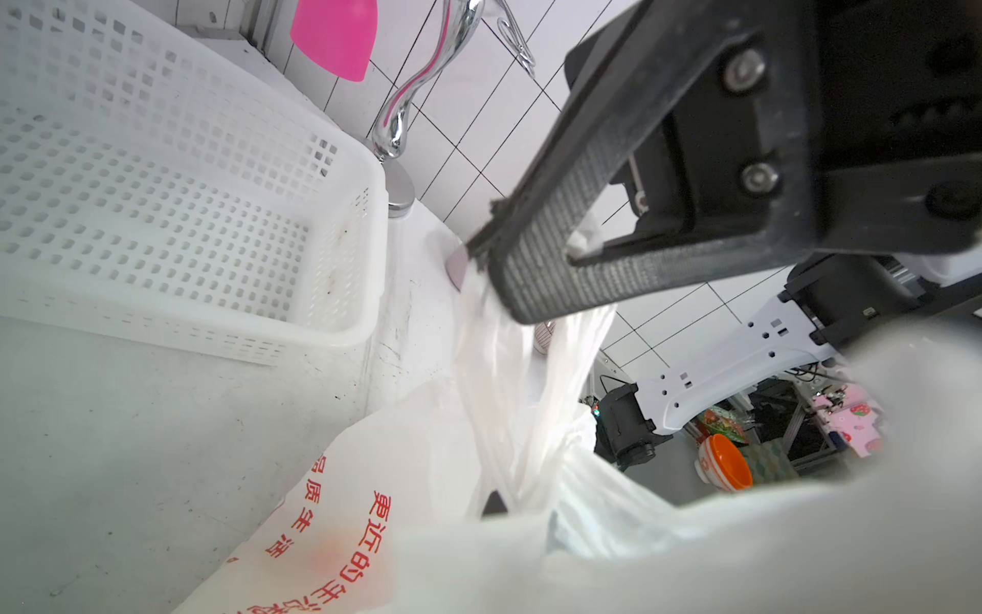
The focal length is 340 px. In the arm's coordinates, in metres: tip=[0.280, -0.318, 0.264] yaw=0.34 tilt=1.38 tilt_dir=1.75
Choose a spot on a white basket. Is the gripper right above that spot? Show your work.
White basket: at (196, 212)
Where the gripper would land: below the picture
Gap right in the picture ≈ -0.197 m
Gap up in the picture ≈ 0.266 m
Picture right, in the arm's axes = (cos(yaw), sin(yaw)) = (cos(0.34), sin(0.34)) = (0.943, 0.333)
Picture up, in the arm's axes = (-sin(yaw), cos(yaw)) = (-0.333, 0.943)
Move = gap right × picture right + gap up × picture up = -0.197 × (0.943, 0.333) + 0.266 × (-0.333, 0.943) = (-0.274, 0.185) m
Goal = tip + move = (0.280, -0.318) + (-0.274, 0.185) = (0.006, -0.133) m
Length of the move = √((-0.274)² + 0.185²) = 0.331 m
Lined up (within 0.02 m)? 0.331 ≥ 0.02, so no
